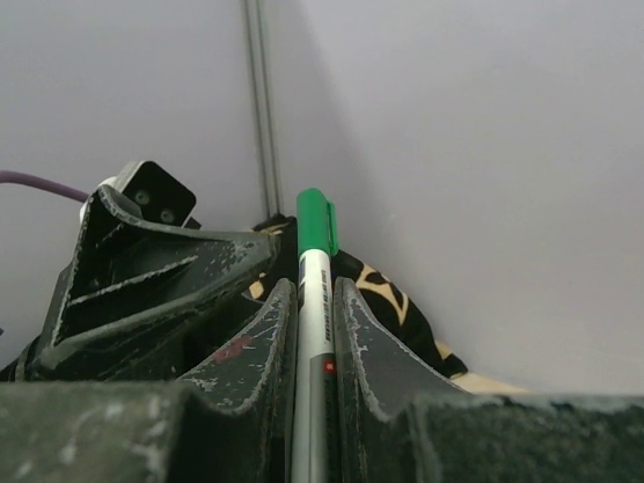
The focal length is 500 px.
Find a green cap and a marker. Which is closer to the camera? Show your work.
Green cap: pixel (314, 210), depth ≈ 18.8 cm
Marker: pixel (314, 414), depth ≈ 10.5 cm
Compare the depths: 10.5 < 18.8
Closer: marker
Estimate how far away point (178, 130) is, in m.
0.828
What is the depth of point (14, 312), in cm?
65.7
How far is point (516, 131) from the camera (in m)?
0.712
